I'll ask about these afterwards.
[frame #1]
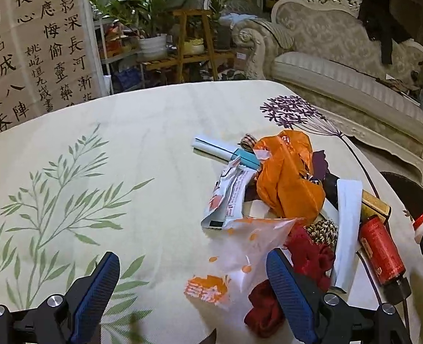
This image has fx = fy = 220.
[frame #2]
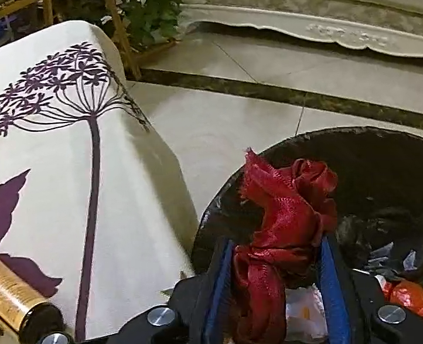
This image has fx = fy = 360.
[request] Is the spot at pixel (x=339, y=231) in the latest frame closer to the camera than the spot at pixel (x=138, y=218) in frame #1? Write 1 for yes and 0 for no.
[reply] 0
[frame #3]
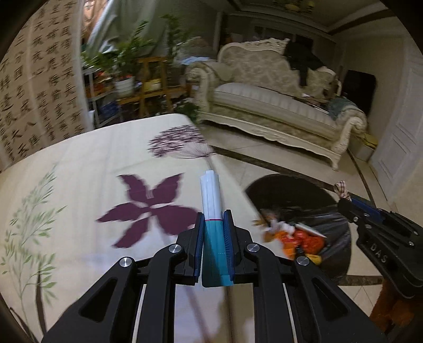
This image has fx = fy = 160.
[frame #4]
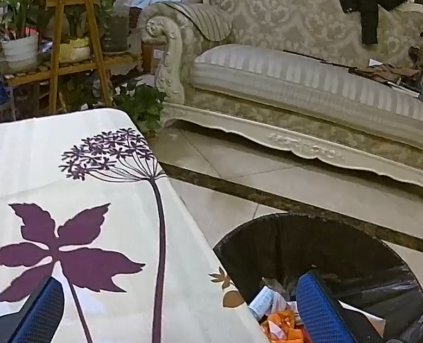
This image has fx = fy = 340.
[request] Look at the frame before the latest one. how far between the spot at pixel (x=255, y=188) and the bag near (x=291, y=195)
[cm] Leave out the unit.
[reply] 12.4
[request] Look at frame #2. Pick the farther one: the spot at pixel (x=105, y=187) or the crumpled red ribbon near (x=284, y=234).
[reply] spot at pixel (x=105, y=187)
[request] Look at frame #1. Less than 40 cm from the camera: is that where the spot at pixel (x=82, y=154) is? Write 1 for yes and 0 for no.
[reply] 1
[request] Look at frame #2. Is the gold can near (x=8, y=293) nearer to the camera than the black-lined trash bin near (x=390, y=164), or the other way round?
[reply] gold can
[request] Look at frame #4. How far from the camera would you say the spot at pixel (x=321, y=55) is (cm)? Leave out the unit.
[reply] 190.0
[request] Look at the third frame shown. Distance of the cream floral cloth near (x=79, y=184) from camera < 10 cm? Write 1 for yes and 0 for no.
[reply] 0
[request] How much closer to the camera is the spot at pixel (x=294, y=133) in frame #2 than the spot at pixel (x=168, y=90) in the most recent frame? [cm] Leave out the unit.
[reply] 56.1
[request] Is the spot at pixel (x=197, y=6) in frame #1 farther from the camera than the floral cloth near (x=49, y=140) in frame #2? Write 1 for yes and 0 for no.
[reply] 1
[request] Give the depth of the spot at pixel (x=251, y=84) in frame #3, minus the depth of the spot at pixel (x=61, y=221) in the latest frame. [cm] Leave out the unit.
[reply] 144.7
